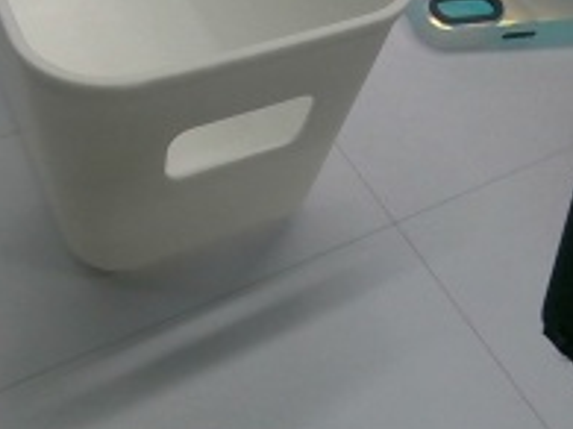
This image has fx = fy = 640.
Estimate how far from the lens pixel (409, 121) is. Answer in a sentence.
=> It's roughly 26.8 cm from the lens.
Tell me the distance between the white bin at (192, 66) and pixel (530, 289). Tell me briefly.
=> Close to 15.6 cm.
Say how far pixel (157, 113) is from pixel (289, 48). Tell me briefly.
=> ~3.2 cm
Which object has the greater depth, pixel (289, 48) or pixel (4, 98)? Tell me briefly.
=> Farther: pixel (4, 98)
Please tell me the depth of the white bin at (192, 66) as seen from the camera. Tell me briefly.
=> 13.2 cm or so.
